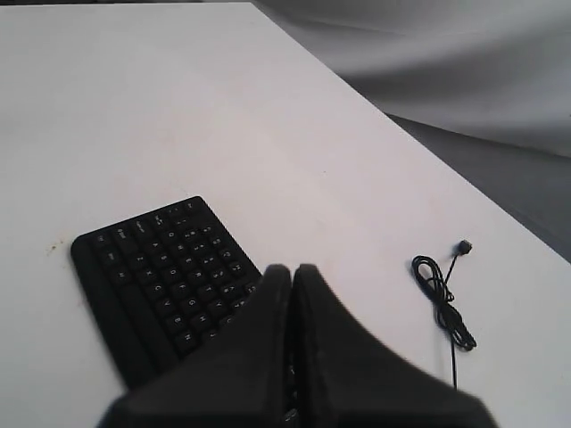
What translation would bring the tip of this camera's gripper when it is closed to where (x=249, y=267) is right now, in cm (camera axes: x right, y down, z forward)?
(-3.7, 4.0, 32.4)

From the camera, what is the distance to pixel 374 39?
3.492 ft

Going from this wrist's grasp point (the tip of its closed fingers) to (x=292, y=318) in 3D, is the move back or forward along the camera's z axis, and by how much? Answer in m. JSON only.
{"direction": "back", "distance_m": 0.020}

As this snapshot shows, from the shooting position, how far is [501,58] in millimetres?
844

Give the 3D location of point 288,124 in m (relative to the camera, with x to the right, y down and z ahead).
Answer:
(0.006, -0.111, 0.686)

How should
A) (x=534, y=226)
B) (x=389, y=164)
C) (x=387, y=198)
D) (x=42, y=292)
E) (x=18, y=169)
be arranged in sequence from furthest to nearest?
(x=534, y=226) > (x=389, y=164) > (x=387, y=198) > (x=18, y=169) > (x=42, y=292)

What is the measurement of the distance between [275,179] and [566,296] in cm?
38.9

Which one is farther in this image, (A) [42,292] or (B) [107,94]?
(B) [107,94]

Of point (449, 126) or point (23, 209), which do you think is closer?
point (23, 209)

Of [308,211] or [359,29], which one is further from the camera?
[359,29]

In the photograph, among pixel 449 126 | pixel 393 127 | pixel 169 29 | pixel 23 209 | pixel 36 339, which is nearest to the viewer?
pixel 36 339

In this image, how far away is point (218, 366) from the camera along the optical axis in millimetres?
67

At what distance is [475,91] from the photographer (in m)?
0.91

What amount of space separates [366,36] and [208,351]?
1108mm

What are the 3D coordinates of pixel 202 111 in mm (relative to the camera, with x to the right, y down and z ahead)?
(-124, -125, 659)

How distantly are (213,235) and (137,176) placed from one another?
13.9cm

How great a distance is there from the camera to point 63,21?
76.7cm

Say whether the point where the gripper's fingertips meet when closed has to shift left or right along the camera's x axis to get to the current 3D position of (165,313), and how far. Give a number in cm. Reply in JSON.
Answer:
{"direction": "left", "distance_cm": 10.6}

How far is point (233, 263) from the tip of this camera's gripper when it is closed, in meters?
0.33

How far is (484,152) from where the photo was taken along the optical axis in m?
0.93

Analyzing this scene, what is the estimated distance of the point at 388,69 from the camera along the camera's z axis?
1.06 metres

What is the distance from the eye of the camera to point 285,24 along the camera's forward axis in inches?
51.76

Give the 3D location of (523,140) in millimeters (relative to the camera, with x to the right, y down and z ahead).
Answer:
(463, -107, 861)

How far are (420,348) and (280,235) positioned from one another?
189 millimetres

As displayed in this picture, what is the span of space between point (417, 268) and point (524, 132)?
50.5 centimetres

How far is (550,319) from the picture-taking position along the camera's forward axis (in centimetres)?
50.9

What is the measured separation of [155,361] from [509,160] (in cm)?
80.1
